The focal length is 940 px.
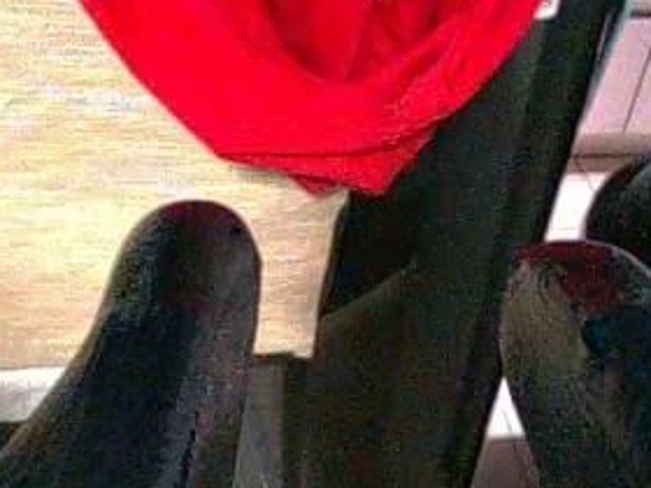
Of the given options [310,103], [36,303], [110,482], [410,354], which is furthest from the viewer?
[410,354]

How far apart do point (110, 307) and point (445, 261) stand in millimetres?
394

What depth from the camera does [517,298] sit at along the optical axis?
10.2 cm

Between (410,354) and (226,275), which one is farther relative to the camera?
(410,354)

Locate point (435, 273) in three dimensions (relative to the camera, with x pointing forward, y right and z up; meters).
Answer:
(0.470, 0.054, -0.014)

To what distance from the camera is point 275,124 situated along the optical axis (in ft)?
1.095

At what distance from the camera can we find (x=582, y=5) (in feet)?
1.263

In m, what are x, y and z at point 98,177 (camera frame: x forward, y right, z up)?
(0.393, -0.096, 0.028)

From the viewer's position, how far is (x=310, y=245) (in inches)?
16.81

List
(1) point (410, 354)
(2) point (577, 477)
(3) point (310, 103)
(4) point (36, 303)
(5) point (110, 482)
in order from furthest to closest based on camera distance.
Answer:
(1) point (410, 354), (4) point (36, 303), (3) point (310, 103), (2) point (577, 477), (5) point (110, 482)

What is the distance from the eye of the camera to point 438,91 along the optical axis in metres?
0.331

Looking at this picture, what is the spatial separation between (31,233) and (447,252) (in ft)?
0.637

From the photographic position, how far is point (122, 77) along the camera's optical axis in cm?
36.8

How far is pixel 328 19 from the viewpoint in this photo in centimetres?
33.9

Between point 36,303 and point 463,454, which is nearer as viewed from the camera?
point 36,303

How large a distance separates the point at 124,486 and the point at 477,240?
1.326 feet

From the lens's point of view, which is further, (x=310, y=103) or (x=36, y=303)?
(x=36, y=303)

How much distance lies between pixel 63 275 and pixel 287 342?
0.112m

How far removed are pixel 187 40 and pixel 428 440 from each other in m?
0.327

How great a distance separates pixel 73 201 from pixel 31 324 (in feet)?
0.241

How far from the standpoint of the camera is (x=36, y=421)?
7.0 centimetres

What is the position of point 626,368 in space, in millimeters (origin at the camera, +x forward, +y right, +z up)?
(74, 23, -10)

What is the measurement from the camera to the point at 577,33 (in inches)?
15.45
